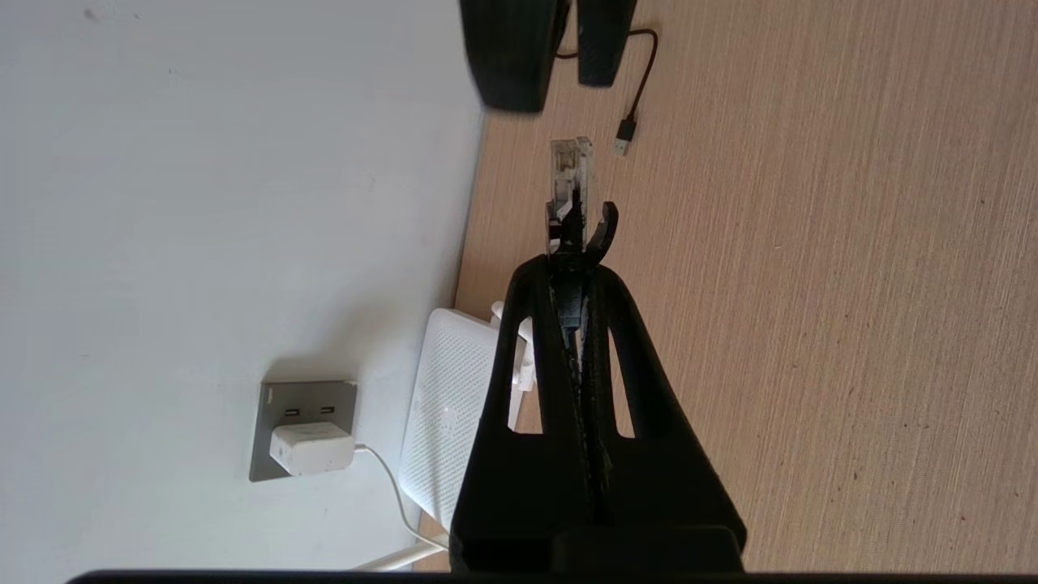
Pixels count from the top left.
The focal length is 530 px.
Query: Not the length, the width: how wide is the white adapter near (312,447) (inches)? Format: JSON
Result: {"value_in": 1.7}
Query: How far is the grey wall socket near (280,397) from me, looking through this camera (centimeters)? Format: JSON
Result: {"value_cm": 45.5}
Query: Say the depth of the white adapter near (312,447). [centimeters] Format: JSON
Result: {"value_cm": 44.3}
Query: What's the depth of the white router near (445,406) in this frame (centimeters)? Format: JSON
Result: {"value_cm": 50.5}
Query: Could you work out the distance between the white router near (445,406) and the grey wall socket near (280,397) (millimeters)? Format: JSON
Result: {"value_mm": 147}
